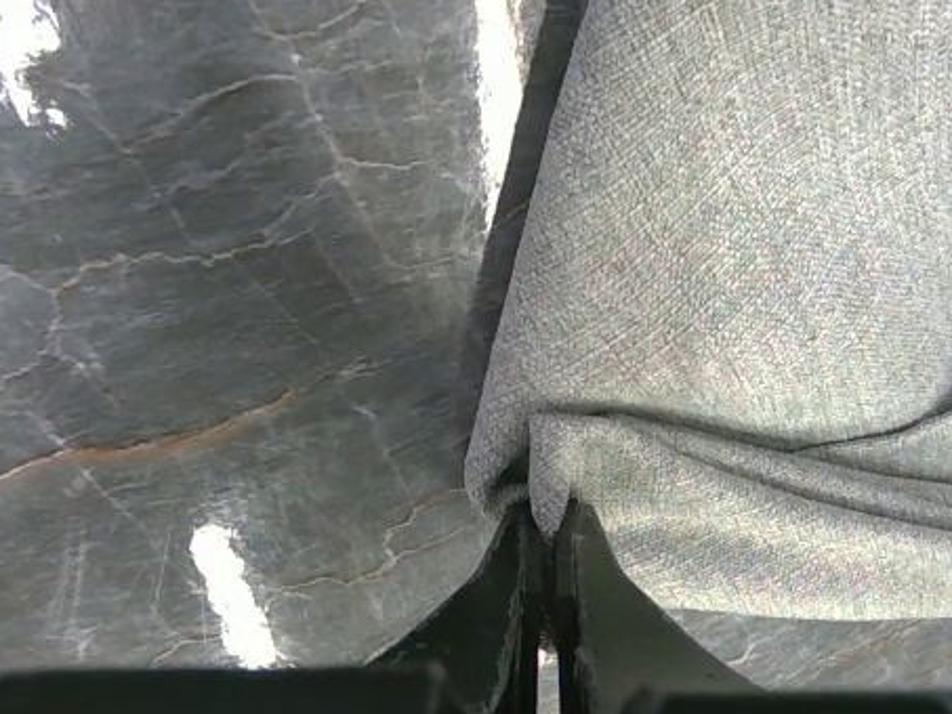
Query: Left/right offset of the cloth at 860,337 with respect to the end effector?
[A] left 0.062 meters [B] right 0.062 meters
Result: [B] right 0.062 meters
Query: How much approach distance remains between the fingertips and the cloth at 860,337?
[A] 0.037 meters [B] 0.018 meters [C] 0.004 meters [D] 0.008 meters
Result: [A] 0.037 meters
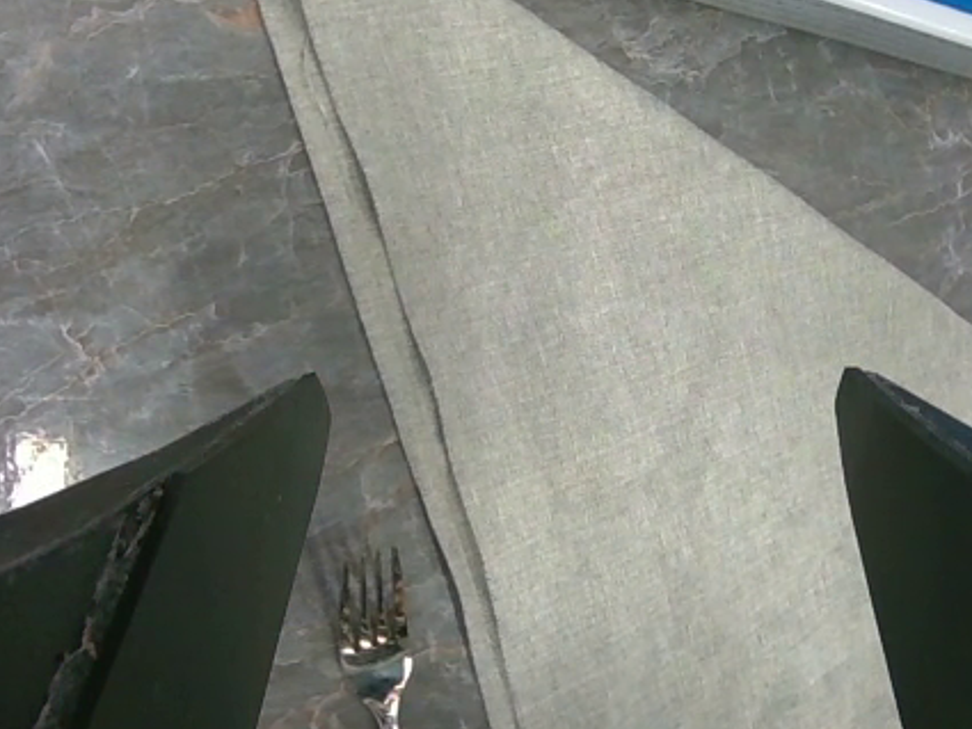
Query: Left/right offset of the fork at 376,657 with respect to the end effector?
[A] left 0.080 meters [B] right 0.080 meters
Result: [A] left 0.080 meters
Query: How much approach distance remains between the fingertips and the fork at 376,657?
[A] 0.014 meters [B] 0.007 meters [C] 0.027 meters
Result: [C] 0.027 meters
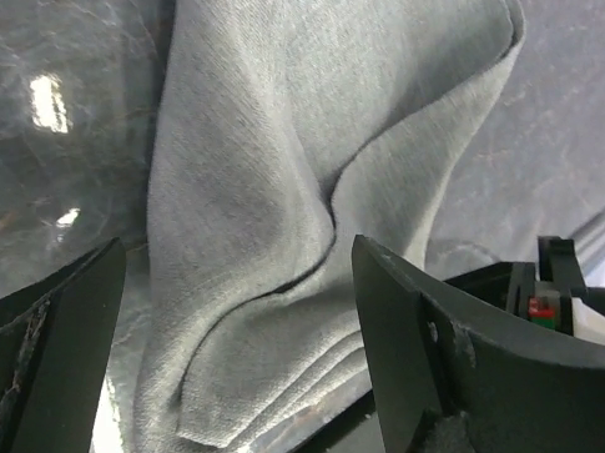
Query: Left/right offset of the cloth at 348,36 with respect to the end effector?
[A] right 0.053 meters [B] left 0.053 meters
Result: [A] right 0.053 meters
Query: How much approach distance remains between the fingertips and the cloth at 348,36?
[A] 0.079 meters [B] 0.049 meters [C] 0.031 meters [D] 0.127 meters
Result: [D] 0.127 meters
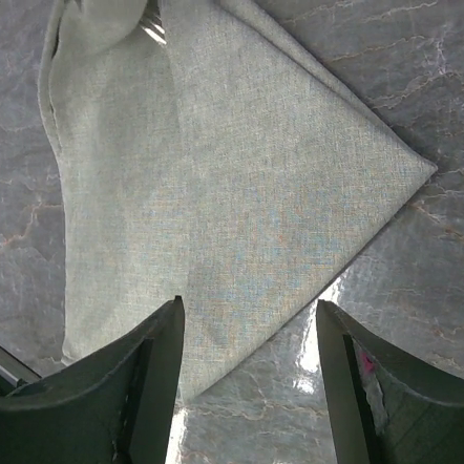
Query: Left/right offset of the cloth at 228,173 with respect to the end effector? Report lengths in meters.
Result: left 0.016 meters
Query: How much approach distance remains between the fingertips and the cloth at 228,173?
[A] 0.691 meters [B] 0.150 meters [C] 0.322 meters [D] 0.070 meters
Result: [B] 0.150 meters
